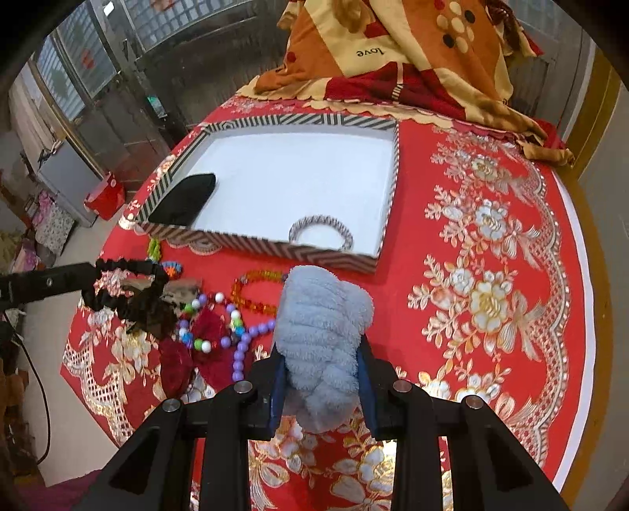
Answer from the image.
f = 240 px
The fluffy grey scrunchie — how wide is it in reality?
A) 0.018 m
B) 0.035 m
B)
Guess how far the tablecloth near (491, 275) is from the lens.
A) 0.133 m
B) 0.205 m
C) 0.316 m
B)
